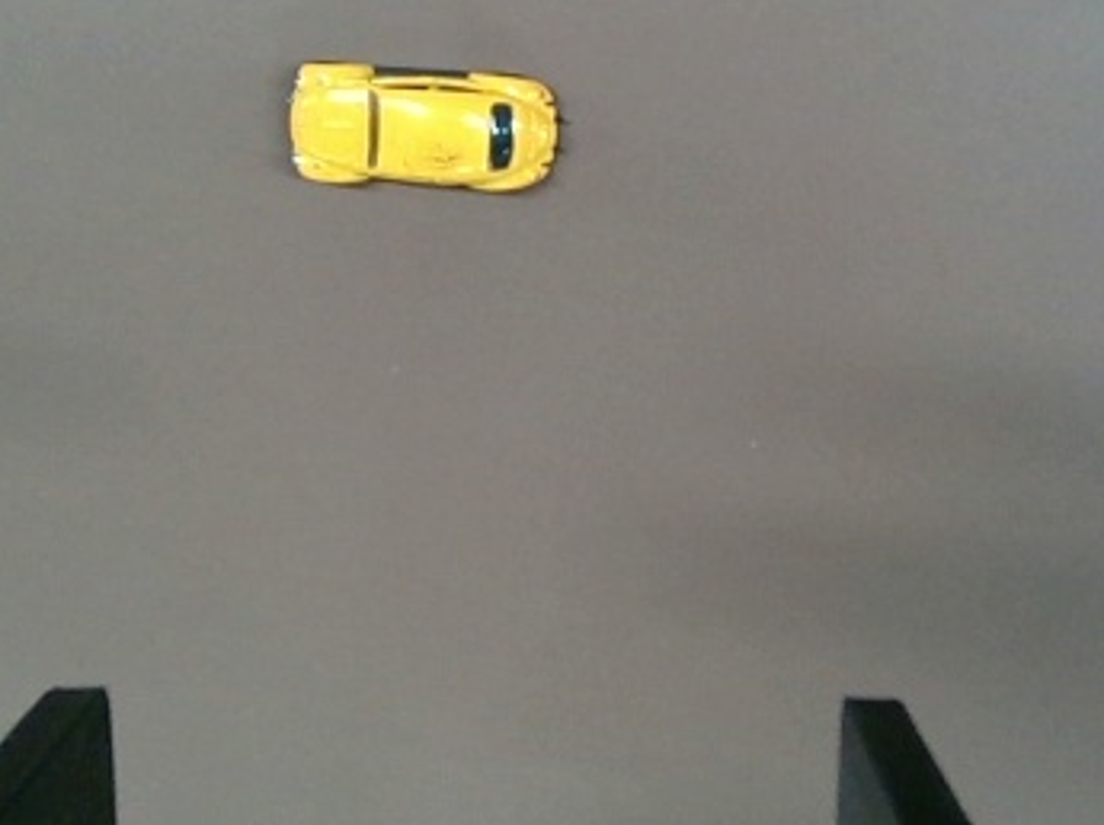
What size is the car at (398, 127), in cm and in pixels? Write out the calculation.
Physical size ≈ 10.7 cm
Endpoints: (288, 121), (559, 136)
Apparent size = √((559 − 288)² + (136 − 121)²) = 271 px
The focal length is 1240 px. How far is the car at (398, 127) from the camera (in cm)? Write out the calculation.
Distance = focal length × physical size ÷ apparent size = 1240 × 10.7 ÷ 271 = 49.0 cm
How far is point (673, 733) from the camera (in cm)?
56.0
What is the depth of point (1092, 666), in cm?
54.6
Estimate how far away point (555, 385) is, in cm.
53.0
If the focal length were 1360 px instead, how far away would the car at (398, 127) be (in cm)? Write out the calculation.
Distance = focal length × physical size ÷ apparent size = 1360 × 10.7 ÷ 271 = 53.7 cm
